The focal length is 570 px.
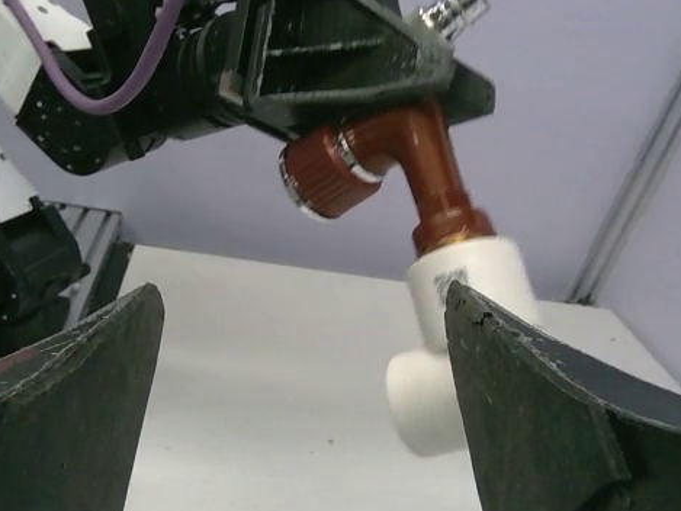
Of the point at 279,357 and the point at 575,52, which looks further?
the point at 575,52

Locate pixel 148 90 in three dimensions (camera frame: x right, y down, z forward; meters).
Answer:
(-0.108, -0.092, 0.310)

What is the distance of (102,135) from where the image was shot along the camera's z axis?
1.077 ft

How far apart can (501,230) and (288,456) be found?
0.521m

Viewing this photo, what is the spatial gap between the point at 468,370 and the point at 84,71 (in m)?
0.299

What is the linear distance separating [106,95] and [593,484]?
0.312 meters

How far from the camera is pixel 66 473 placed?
9.1cm

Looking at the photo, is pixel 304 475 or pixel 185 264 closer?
pixel 304 475

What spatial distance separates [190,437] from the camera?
485 mm

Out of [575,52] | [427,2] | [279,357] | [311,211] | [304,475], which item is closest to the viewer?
[311,211]

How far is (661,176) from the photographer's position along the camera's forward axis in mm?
821

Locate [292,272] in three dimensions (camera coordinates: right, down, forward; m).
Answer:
(-0.064, 0.021, 0.752)

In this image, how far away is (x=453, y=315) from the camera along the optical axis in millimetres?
143

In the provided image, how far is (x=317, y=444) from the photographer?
0.513 metres

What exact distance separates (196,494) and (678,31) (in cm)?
80.4

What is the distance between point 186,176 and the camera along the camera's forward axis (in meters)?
0.755

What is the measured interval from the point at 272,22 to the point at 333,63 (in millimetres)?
34

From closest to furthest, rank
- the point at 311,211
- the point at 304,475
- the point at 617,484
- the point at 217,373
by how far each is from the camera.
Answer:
the point at 617,484, the point at 311,211, the point at 304,475, the point at 217,373

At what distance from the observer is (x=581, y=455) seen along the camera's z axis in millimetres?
78

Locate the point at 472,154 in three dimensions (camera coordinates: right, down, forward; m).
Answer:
(0.185, -0.142, 0.802)

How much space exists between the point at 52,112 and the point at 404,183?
54.8cm

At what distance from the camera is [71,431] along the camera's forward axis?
3.66 inches
